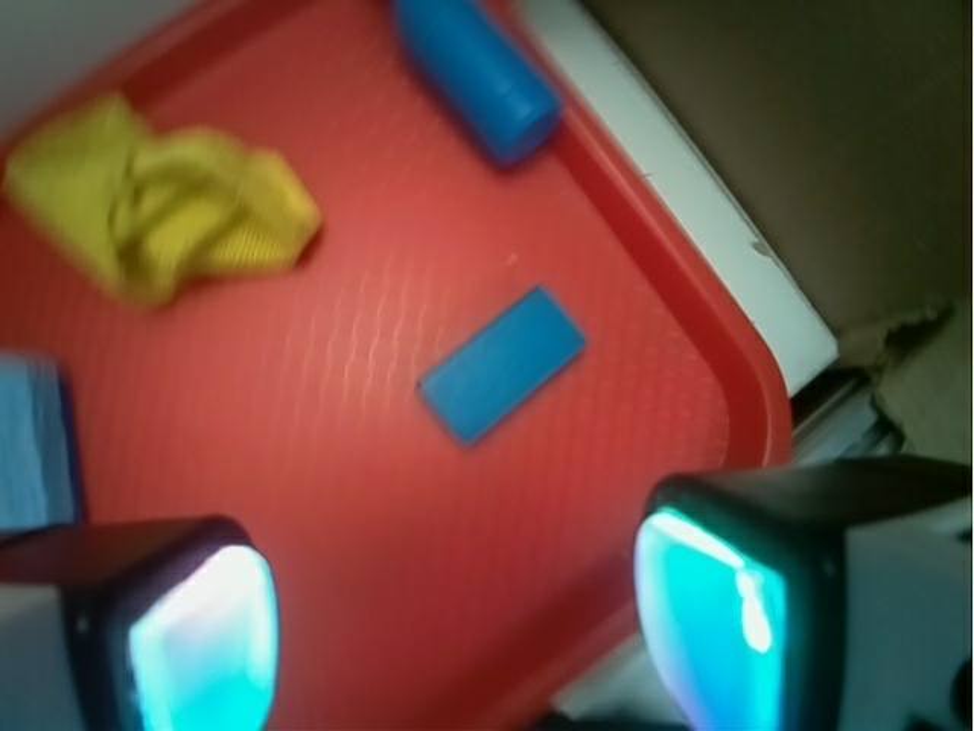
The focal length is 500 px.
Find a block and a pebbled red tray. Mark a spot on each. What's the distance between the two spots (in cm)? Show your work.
Block: at (502, 364), depth ≈ 18.7 cm
Pebbled red tray: at (382, 520), depth ≈ 19.2 cm
Gap across the image ≈ 7.5 cm
Depth gap = 19.2 - 18.7 = 0.5 cm
Straight-line distance = √(gap across the image² + depth gap²) = √(7.5² + 0.5²) = 7.5 cm
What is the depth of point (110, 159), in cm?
15.8
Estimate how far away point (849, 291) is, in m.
0.196
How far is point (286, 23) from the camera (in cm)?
20.7
